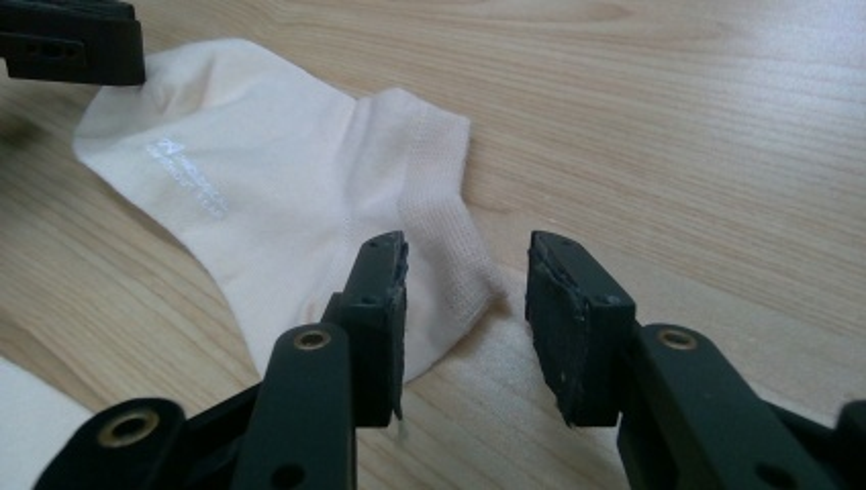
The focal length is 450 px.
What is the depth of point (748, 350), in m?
0.102
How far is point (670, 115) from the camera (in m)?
0.136
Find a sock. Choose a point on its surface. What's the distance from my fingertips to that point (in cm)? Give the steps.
Where the fingertips would meet: at (467, 270), depth ≈ 11.2 cm
Sock: at (278, 168), depth ≈ 15.4 cm
Forward = object depth − fingertip depth = 15.4 − 11.2 = 4.2 cm
Right of the fingertips ≈ -6.2 cm
Down from the fingertips ≈ -3.3 cm
Distance = √(forward² + right² + down²) = √(4.2² + (-6.2)² + (-3.3)²) = 8.2 cm
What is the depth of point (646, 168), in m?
0.129
